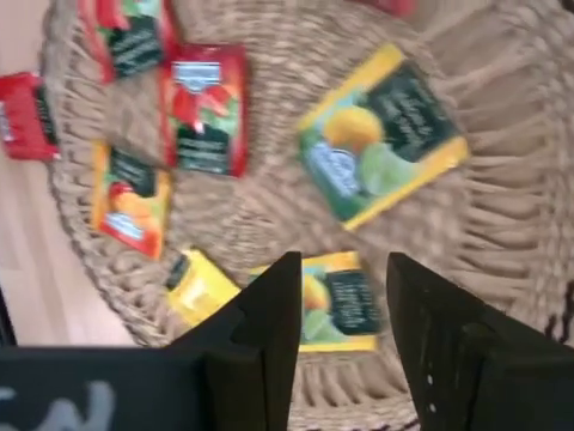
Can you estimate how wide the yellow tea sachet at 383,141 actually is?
roughly 7.5 cm
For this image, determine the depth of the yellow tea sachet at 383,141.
roughly 19.9 cm
